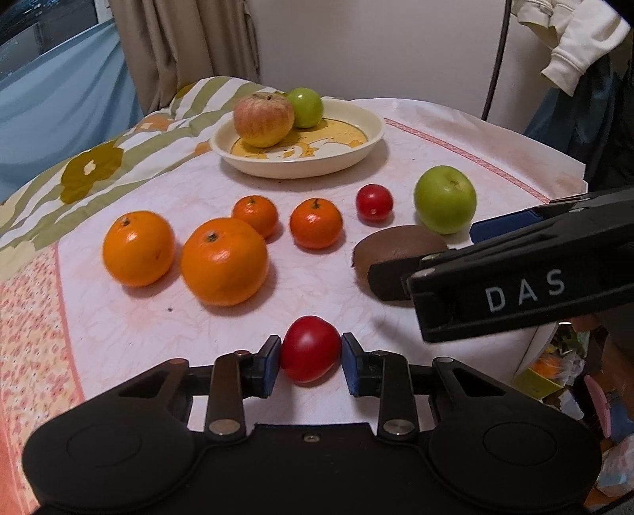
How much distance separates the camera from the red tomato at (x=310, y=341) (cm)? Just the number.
14.0

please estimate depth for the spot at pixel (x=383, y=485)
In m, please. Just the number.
0.044

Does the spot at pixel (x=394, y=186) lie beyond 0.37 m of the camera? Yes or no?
no

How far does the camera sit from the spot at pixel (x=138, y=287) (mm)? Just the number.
205

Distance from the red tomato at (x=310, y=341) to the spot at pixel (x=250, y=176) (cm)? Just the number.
21.3

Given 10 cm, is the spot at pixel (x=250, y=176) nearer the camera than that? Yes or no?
no

